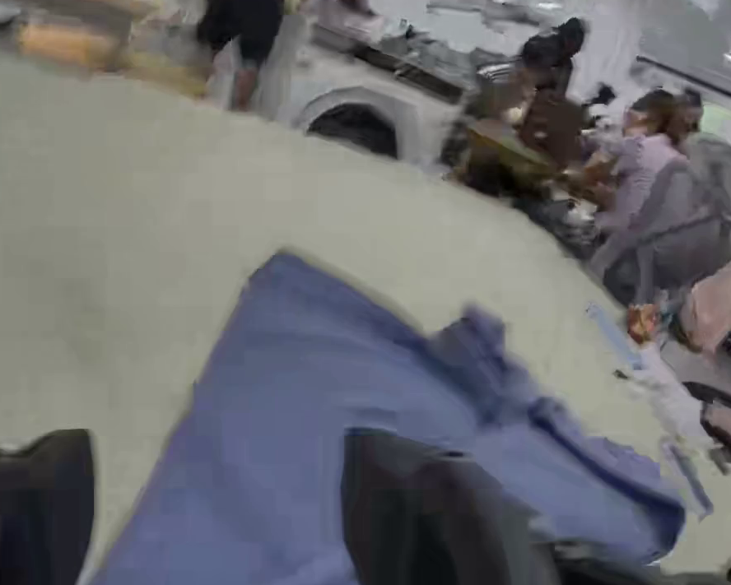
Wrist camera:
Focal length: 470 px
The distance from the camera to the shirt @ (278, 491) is 29.5 centimetres.
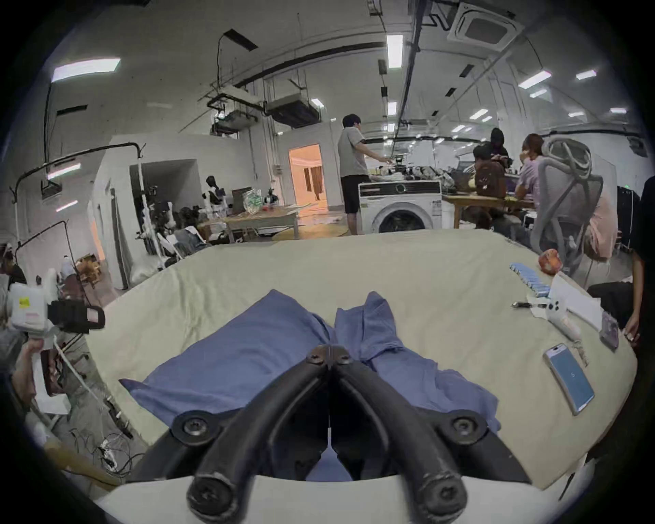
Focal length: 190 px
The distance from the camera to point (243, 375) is 27.8 centimetres.
